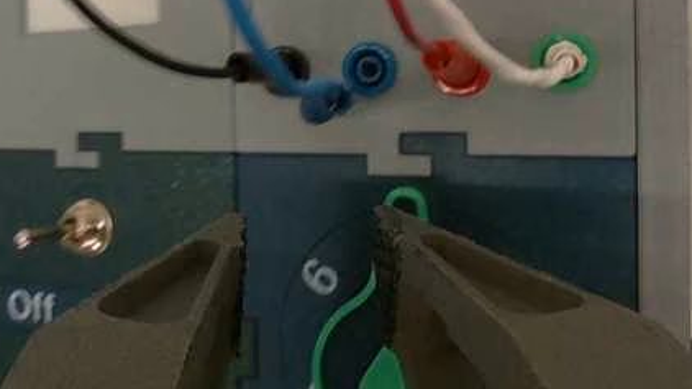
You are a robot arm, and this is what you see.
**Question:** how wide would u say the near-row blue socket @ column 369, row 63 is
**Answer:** Probably around 1.3 cm.

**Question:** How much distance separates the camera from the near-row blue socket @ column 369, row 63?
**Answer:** Its depth is about 17.5 cm.

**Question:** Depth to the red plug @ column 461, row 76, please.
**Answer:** I'd estimate 16.5 cm.

